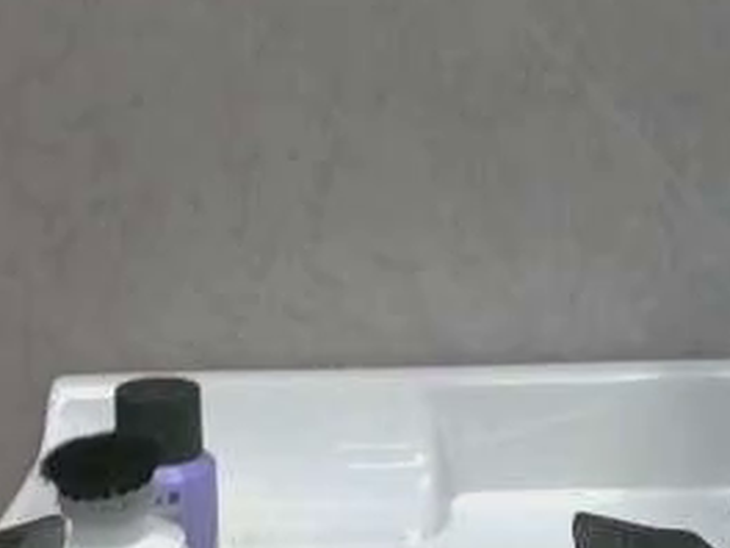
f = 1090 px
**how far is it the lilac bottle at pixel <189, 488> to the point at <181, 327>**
21.9 cm

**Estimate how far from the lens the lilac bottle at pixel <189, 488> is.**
40.2 cm

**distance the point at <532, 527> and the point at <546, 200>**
17.7 cm

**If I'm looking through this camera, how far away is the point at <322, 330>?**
61.8 cm

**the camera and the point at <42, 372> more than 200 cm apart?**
no

